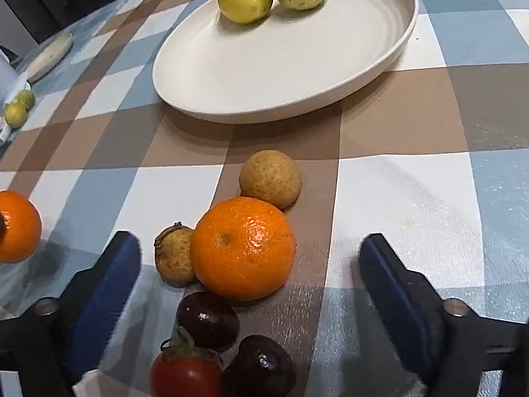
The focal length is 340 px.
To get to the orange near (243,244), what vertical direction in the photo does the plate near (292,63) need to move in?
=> Down.
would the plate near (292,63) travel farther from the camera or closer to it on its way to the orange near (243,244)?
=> Closer.
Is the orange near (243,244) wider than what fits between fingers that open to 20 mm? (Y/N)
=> Y.
